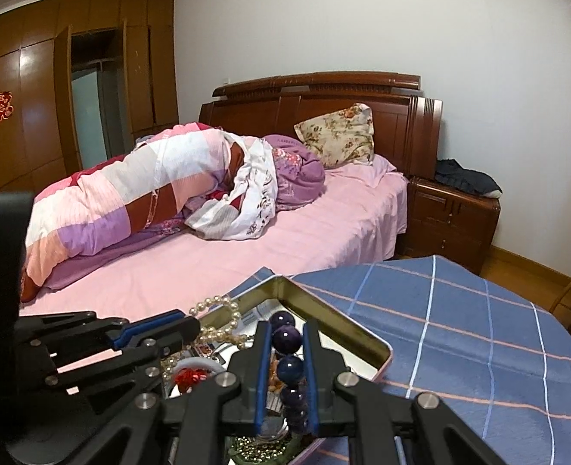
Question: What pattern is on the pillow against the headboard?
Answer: The pillow has a floral pattern.

Question: Measure how far the blue checked cloth @ (486,334) and the pearls @ (219,306) are from each other. (in mm)
Answer: Roughly 298 mm.

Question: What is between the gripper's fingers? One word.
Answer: Beads

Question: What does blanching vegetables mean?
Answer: Boiling briefly, then chilling

Question: Give me the range from the camera to the spot at pixel (386,241). (in mm)
Answer: Roughly 1071 mm.

Question: Assess if the red ornament @ (191,375) is at a larger distance from the camera than the tin @ (337,315).
Answer: No.

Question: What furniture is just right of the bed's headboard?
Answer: A wooden nightstand

Question: What's the distance to the blue checked cloth @ (486,334) from the camera position? (in mm)
Answer: Roughly 229 mm.

